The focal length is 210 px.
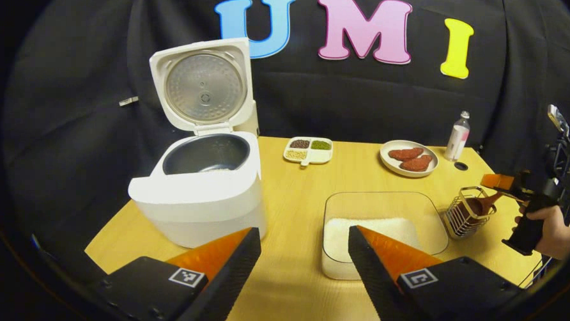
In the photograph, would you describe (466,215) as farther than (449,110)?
No

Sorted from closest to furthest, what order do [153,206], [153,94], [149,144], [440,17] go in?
[153,206] → [440,17] → [153,94] → [149,144]

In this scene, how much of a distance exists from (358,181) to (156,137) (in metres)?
0.96

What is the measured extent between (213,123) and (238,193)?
30.1cm

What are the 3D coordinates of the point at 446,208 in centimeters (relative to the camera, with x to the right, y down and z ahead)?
(39.9, 15.3, 38.2)

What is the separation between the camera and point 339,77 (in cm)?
67.0

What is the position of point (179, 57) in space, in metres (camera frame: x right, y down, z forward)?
(-0.248, -0.252, 0.362)

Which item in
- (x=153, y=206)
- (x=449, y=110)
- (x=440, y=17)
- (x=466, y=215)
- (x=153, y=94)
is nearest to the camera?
(x=153, y=206)

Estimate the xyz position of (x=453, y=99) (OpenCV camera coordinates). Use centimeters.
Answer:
(68.6, -26.1, 58.6)

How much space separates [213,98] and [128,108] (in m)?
0.67

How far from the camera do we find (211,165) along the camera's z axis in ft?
1.77

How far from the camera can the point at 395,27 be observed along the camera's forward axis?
49.5cm

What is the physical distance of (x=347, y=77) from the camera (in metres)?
0.66

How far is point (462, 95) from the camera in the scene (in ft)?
1.85

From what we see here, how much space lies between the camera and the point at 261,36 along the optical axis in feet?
2.08

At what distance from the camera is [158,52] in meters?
0.34

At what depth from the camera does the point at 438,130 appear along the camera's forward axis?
682mm

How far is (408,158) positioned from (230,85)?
58.2cm

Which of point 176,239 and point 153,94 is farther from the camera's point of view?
point 153,94

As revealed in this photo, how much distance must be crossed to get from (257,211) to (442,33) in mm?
882

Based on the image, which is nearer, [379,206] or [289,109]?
[379,206]

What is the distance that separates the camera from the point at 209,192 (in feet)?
0.87

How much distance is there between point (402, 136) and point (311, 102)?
0.41 meters
